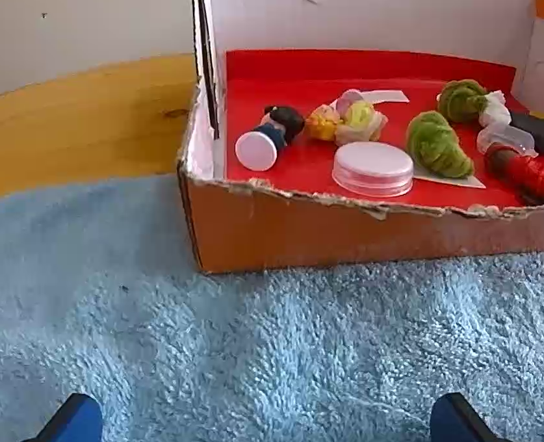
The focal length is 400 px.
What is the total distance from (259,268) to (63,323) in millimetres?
80

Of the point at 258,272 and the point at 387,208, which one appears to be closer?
the point at 387,208

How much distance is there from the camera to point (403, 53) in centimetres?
29.8

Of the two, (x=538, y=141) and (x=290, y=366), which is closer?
(x=290, y=366)

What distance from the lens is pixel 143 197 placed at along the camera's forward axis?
0.642 feet

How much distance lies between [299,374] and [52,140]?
0.261m

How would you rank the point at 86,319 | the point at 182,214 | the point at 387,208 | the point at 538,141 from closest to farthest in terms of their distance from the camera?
the point at 387,208 < the point at 86,319 < the point at 182,214 < the point at 538,141

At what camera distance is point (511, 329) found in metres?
0.130

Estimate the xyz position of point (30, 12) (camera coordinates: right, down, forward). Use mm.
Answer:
(-766, -717, 1003)

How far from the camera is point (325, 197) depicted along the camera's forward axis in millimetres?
118

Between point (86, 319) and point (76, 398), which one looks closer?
point (76, 398)

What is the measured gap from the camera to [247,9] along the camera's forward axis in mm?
270

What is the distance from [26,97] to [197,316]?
378 millimetres

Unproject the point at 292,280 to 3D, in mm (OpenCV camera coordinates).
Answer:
(8, 22, 149)

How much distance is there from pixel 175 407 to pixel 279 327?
0.045 m

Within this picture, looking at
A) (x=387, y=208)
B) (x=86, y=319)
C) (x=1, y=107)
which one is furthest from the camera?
(x=1, y=107)

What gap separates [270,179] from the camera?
0.197 metres

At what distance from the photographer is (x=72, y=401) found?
3.58 inches

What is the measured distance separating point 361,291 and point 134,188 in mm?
128

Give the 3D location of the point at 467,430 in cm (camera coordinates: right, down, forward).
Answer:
(4.8, 4.9, 7.9)

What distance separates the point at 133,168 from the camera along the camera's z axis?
228mm

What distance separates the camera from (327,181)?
195 mm

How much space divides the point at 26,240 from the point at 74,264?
39 millimetres
